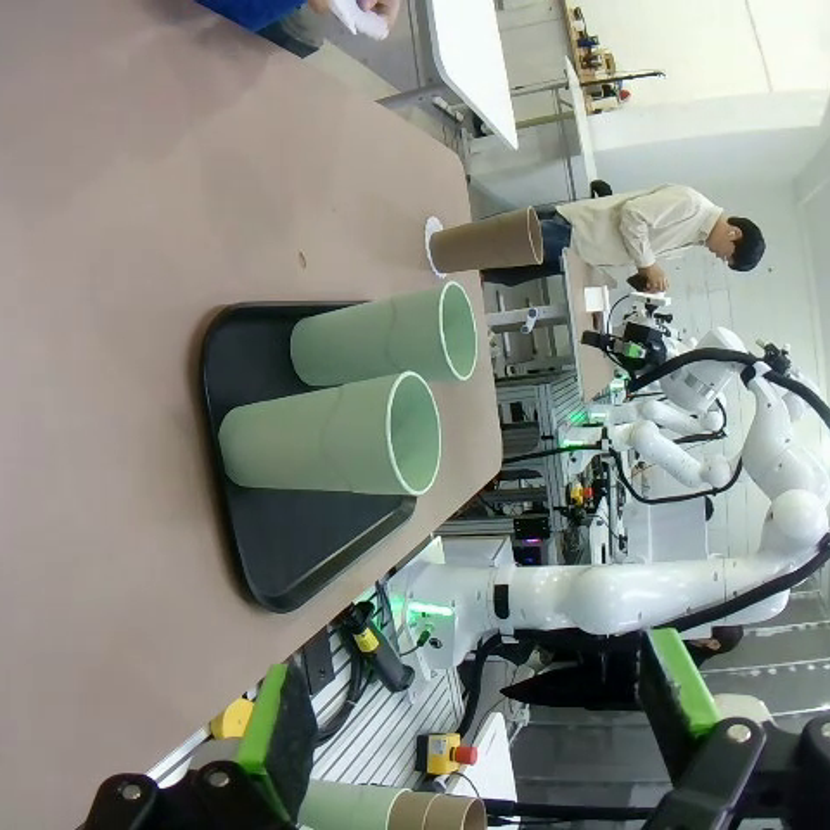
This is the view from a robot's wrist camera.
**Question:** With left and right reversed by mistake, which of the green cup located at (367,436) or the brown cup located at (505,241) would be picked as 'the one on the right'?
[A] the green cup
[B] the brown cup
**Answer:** A

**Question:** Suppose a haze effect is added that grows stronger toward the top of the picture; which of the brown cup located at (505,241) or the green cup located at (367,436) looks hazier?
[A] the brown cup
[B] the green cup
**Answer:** A

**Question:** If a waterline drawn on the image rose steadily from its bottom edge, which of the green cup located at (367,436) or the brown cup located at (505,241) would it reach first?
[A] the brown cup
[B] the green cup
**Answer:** B

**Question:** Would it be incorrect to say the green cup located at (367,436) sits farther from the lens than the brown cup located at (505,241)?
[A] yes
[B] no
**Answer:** A

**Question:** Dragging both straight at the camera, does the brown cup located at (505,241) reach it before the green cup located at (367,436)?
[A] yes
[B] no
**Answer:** B

